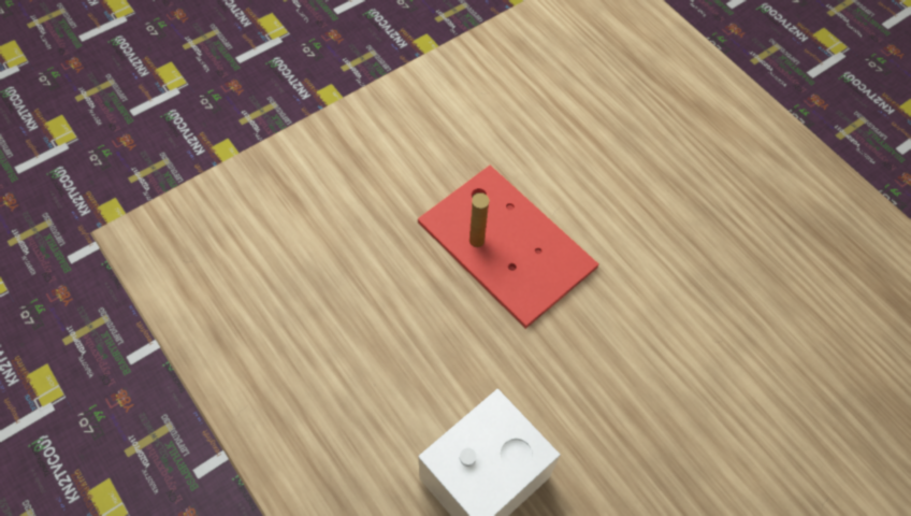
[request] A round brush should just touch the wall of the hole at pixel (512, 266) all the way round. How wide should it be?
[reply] 0.3 in
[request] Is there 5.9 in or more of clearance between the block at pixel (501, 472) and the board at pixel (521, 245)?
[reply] No
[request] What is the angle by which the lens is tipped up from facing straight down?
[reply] 29 deg
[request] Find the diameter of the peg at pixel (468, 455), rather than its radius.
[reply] 0.5 in
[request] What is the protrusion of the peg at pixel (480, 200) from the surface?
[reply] 2.7 in
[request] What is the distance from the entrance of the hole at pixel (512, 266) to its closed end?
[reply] 0.3 in
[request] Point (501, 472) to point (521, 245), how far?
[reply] 9.4 in
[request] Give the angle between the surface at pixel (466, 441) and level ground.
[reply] 0 deg
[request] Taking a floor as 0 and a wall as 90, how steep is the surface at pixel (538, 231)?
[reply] 0 deg
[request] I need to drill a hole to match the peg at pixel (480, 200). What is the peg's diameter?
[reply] 0.6 in
